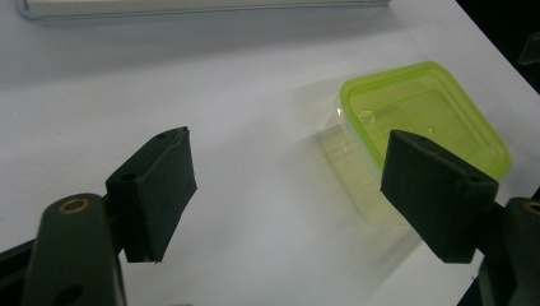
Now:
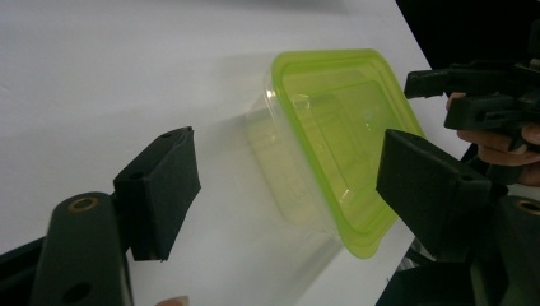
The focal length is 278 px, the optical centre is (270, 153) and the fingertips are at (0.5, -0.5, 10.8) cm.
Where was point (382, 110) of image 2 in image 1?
[446, 115]
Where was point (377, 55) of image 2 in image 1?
[436, 66]
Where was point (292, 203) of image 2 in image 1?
[367, 203]
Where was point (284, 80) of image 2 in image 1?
[351, 100]
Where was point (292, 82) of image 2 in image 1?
[358, 100]
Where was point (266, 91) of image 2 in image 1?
[337, 110]
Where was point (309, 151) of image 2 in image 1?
[378, 155]
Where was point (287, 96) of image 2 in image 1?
[354, 113]
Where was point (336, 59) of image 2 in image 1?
[396, 76]
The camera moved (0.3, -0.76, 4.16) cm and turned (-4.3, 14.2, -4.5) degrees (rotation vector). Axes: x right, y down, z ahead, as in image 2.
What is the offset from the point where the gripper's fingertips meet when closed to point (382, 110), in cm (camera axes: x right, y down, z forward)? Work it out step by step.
In image 1: (446, 115)
Lens distortion: small, but there's too little parallax to triangulate reliably
Depth by eye ≈ 22.2 cm
Right of the camera ≈ 9.1 cm
Down from the camera ≈ -3.5 cm
From the fingertips = (right, down, depth) - fingertips = (9.1, -3.5, 22.2) - (0.5, -0.5, 10.8) = (8.6, -3.0, 11.4) cm
Would the fingertips close on that exact spot? no
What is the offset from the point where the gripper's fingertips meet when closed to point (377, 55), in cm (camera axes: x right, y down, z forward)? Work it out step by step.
In image 1: (436, 66)
Lens distortion: small, but there's too little parallax to triangulate reliably
Depth by eye ≈ 22.6 cm
Right of the camera = (x - centre x) · depth / focal length = (377 - 270) · 22.6 / 278 = 8.7 cm
Down from the camera = (y - centre y) · depth / focal length = (55 - 153) · 22.6 / 278 = -8.0 cm
From the fingertips = (right, down, depth) - fingertips = (8.7, -8.0, 22.6) - (0.5, -0.5, 10.8) = (8.2, -7.5, 11.8) cm
Would the fingertips close on that exact spot? no
